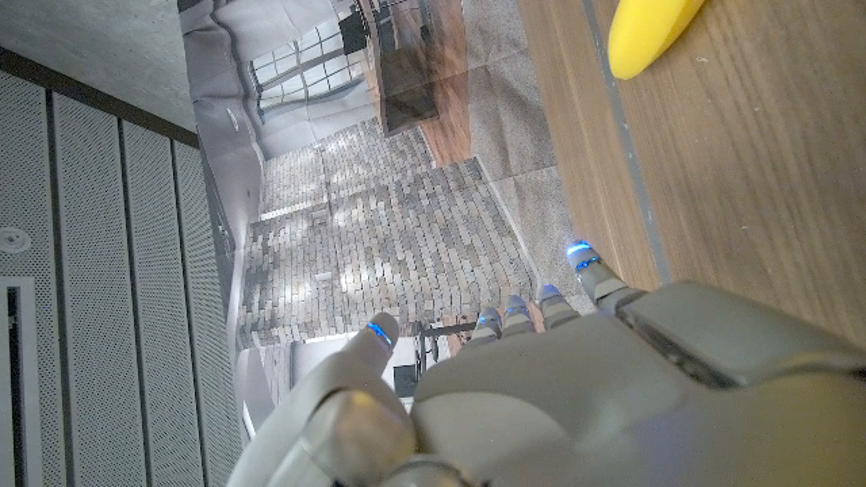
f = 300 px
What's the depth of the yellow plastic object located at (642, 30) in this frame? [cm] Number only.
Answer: 15.2
